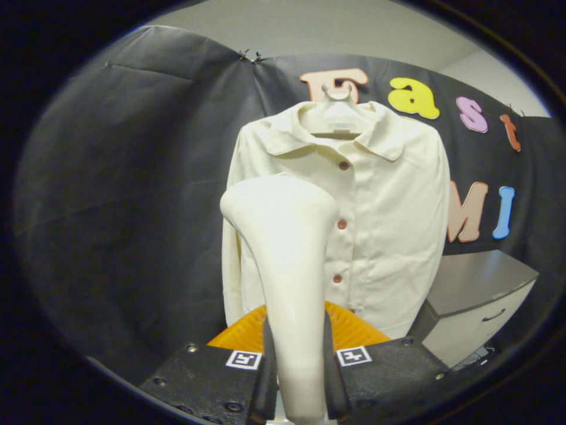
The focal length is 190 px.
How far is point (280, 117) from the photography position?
28.1 cm

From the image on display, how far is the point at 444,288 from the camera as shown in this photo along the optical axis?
265 millimetres

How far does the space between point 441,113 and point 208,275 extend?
1139 mm

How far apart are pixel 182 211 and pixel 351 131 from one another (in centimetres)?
53.0

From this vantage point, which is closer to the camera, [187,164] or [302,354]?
[302,354]

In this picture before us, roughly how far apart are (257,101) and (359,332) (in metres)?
0.78

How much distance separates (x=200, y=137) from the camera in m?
0.54

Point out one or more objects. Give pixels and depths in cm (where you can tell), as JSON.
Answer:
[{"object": "garment steamer", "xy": [286, 260]}, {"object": "hanging shirt", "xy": [384, 224], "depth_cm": 25.7}]

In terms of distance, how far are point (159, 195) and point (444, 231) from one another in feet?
2.43

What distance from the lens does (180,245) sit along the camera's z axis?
548 millimetres

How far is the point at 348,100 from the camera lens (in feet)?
0.88

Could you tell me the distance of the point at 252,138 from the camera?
297mm

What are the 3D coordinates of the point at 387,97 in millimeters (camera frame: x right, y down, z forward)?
(376, -509, 504)

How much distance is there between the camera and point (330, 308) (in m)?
0.11

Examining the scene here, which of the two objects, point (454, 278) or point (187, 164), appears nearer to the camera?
point (454, 278)

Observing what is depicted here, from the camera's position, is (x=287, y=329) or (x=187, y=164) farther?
(x=187, y=164)

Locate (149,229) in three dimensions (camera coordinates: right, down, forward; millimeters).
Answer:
(-439, 60, 504)

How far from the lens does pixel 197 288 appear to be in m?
0.57
